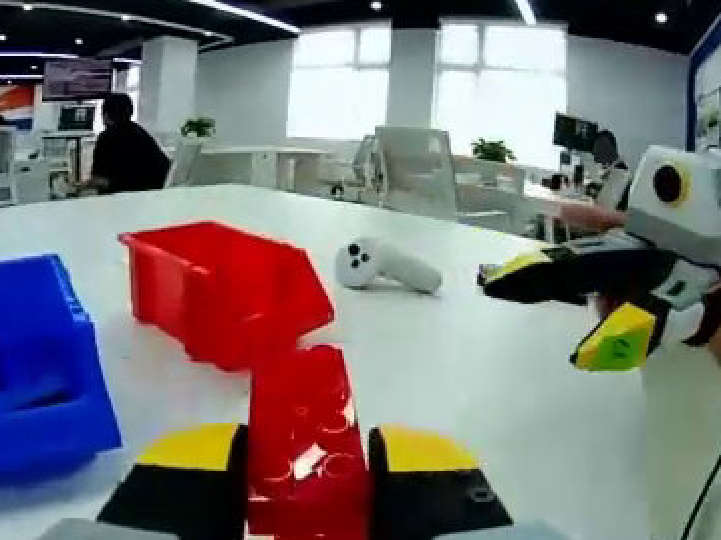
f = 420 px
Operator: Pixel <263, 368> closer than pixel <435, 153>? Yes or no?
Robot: yes
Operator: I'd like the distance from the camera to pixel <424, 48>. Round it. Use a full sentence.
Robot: The distance from the camera to pixel <424, 48> comes out to 431 centimeters.
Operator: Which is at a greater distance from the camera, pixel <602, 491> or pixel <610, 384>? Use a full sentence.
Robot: In terms of distance to the camera, between pixel <602, 491> and pixel <610, 384> the larger belongs to pixel <610, 384>.
